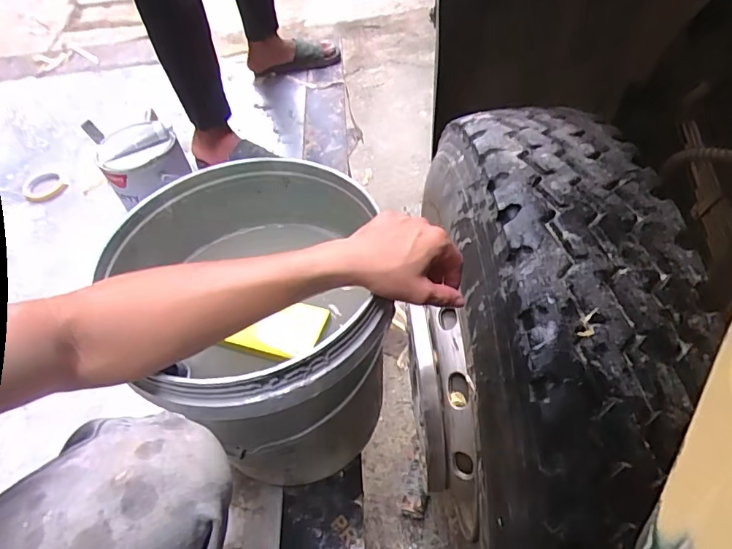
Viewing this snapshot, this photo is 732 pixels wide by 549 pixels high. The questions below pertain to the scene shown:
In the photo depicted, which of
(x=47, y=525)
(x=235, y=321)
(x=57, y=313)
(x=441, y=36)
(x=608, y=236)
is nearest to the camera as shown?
(x=47, y=525)

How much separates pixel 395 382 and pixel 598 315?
1.09 metres

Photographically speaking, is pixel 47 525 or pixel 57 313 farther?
pixel 57 313

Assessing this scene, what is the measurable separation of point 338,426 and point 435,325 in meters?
0.39

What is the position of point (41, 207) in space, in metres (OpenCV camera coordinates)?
(-0.696, -0.143, 1.053)

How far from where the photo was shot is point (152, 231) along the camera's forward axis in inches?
22.78

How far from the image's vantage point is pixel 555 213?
0.60 metres

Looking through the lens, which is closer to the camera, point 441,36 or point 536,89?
point 441,36

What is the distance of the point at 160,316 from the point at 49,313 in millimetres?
76

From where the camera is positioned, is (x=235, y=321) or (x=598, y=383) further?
(x=598, y=383)

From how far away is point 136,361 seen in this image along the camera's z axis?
389 millimetres

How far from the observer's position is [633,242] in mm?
574

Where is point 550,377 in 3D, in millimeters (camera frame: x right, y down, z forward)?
(201, 112, 533)

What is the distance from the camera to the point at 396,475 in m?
1.41

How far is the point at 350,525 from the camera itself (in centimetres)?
64.2

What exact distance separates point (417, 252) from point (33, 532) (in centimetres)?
34.4

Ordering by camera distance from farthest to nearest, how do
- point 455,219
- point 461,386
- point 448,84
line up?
point 448,84 → point 461,386 → point 455,219

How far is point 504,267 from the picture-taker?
60.4cm

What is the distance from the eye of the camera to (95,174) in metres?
1.09

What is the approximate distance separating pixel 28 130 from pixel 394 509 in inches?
53.79

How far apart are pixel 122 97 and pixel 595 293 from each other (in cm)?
124.0

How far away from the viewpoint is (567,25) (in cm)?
122.1

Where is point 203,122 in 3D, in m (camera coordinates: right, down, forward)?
(-0.333, -0.311, 1.004)
